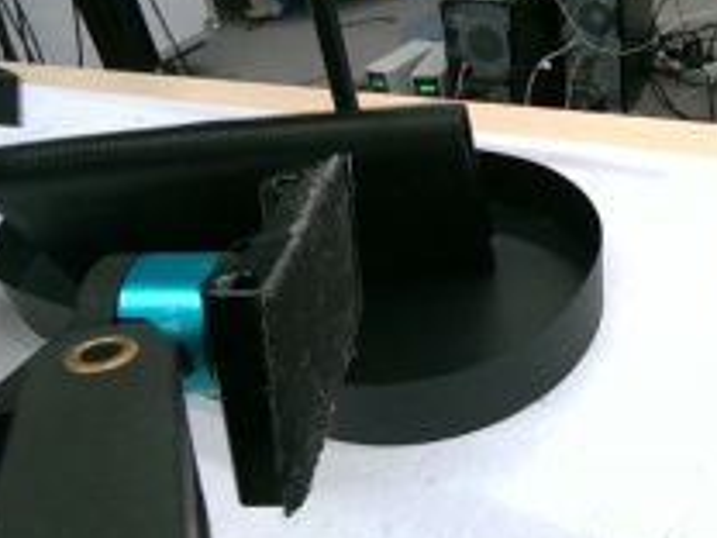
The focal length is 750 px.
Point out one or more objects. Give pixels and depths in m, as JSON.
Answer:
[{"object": "tray", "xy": [491, 370], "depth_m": 0.240}]

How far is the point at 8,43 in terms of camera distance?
131.7cm

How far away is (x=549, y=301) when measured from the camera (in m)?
0.298

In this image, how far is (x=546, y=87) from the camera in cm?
170.0

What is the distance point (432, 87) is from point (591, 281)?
5.264 feet

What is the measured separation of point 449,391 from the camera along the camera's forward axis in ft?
0.793

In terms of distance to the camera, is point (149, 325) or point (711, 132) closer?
point (149, 325)

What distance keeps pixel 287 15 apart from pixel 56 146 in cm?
280.8

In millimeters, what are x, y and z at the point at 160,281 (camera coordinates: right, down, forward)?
(-22, 1, 90)

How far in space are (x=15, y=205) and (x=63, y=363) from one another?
10.21 inches

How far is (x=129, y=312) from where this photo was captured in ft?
0.288

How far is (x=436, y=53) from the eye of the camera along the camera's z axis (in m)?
1.918

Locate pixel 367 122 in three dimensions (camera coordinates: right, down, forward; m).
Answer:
(0.004, -0.054, 0.276)

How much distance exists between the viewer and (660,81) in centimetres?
190.2

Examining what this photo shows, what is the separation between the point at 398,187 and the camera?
28.9cm

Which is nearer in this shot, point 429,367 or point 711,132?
point 429,367

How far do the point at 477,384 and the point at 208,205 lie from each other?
129 mm

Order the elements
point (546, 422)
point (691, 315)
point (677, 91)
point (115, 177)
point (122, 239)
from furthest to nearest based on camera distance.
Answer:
1. point (677, 91)
2. point (122, 239)
3. point (115, 177)
4. point (691, 315)
5. point (546, 422)
